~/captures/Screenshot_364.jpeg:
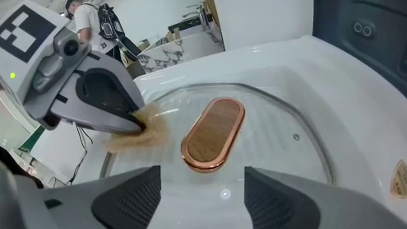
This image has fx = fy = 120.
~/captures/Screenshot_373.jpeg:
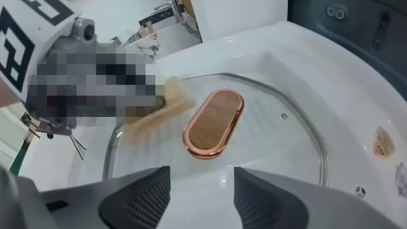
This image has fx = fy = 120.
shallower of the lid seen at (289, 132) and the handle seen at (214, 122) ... handle
